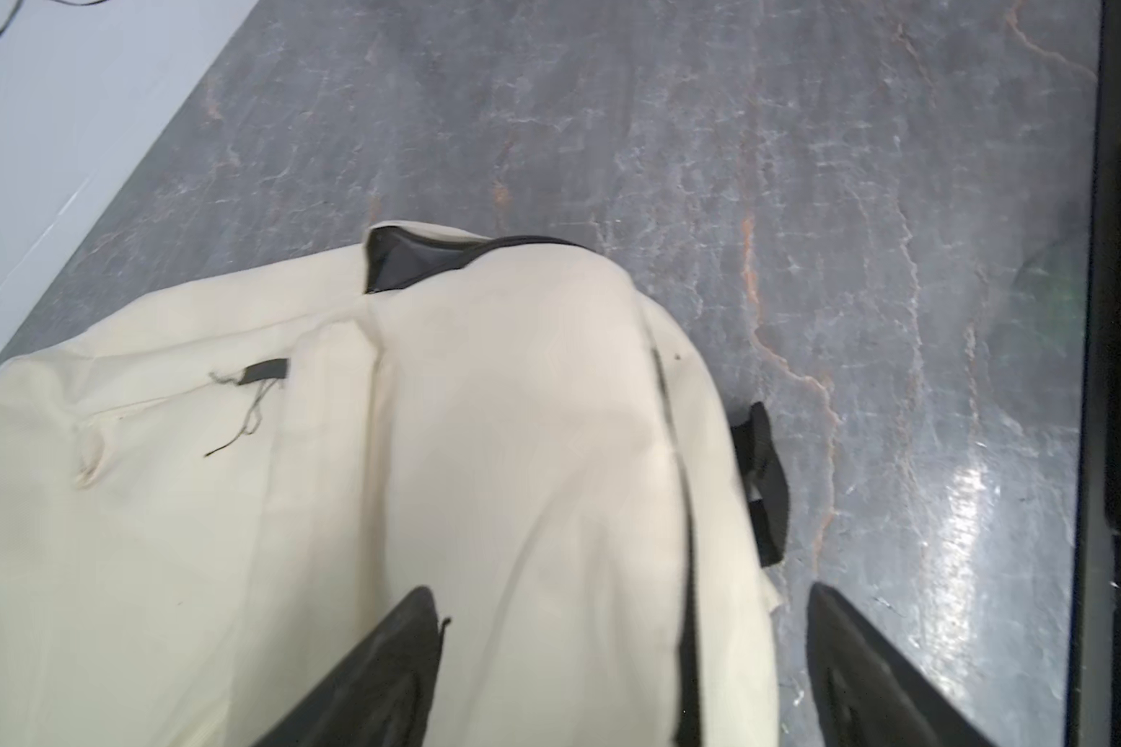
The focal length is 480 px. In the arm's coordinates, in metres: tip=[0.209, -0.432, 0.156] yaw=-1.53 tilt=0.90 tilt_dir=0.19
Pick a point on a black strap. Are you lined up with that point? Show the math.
Black strap: at (757, 461)
Going straight down, the gripper lands at: (685, 578)
Gap right in the picture: about 0.036 m
Gap up in the picture: about 0.045 m
Picture right, in the arm's axes = (cos(yaw), sin(yaw)) = (cos(-1.53), sin(-1.53)) = (0.041, -0.999)
Picture up, in the arm's axes = (-sin(yaw), cos(yaw)) = (0.999, 0.041)
Move = gap right * picture right + gap up * picture up = 0.036 * (0.041, -0.999) + 0.045 * (0.999, 0.041) = (0.046, -0.034) m
New position = tip + move = (0.209, -0.432) + (0.046, -0.034) = (0.255, -0.466) m
Distance to move = sqrt(0.046^2 + (-0.034)^2) = 0.057 m
Lined up (within 0.02 m)? 0.057 >= 0.02, so no
